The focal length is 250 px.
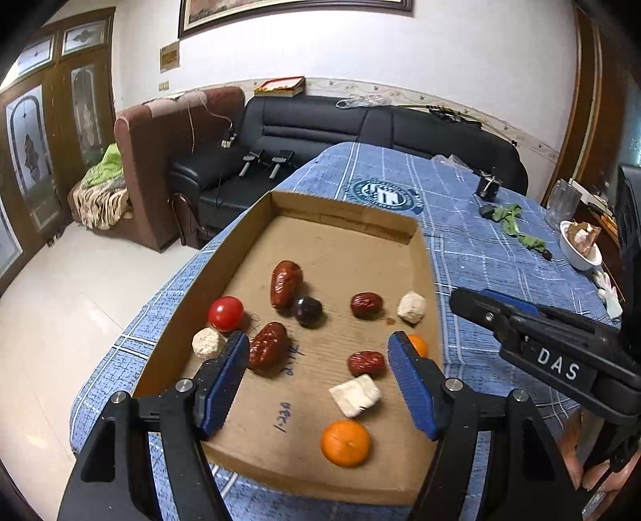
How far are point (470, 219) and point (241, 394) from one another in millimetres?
464

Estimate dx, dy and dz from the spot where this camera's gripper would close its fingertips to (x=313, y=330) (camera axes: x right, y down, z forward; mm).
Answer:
(-5, 18, 78)

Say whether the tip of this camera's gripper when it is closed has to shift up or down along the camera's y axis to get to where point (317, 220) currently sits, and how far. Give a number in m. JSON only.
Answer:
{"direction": "up", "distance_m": 0.101}

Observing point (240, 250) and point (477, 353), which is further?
point (240, 250)

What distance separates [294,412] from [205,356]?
0.08 m

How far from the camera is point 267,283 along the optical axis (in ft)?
0.80

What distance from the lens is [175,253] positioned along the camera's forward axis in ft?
4.52

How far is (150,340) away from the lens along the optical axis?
0.18 metres

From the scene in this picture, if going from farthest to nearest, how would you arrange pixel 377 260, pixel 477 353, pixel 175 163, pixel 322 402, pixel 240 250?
1. pixel 175 163
2. pixel 377 260
3. pixel 240 250
4. pixel 477 353
5. pixel 322 402

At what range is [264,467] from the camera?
124 mm

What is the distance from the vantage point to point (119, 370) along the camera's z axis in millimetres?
149

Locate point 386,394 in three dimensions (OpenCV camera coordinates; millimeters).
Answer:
(53, 98, 171)

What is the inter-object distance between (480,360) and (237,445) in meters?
0.23

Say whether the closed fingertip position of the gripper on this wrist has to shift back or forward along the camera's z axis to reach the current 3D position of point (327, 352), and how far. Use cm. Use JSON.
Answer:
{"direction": "forward", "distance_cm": 6.4}

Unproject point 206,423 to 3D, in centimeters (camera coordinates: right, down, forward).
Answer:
(-3.5, 4.7, 5.9)

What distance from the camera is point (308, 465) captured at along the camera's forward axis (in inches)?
5.06

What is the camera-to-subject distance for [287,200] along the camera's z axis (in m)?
0.32

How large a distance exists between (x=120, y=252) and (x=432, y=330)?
6.283ft

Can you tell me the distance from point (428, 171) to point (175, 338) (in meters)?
0.65

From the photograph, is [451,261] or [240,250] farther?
[451,261]

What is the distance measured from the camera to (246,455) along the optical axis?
12.9 cm

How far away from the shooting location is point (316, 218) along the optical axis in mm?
323

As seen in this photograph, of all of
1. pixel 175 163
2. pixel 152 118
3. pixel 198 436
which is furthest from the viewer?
pixel 175 163

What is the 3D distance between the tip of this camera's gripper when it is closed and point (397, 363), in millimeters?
47

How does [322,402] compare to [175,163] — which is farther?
[175,163]

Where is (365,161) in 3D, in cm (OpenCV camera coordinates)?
(11.2, -26.6, 55.6)

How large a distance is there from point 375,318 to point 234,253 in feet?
0.52
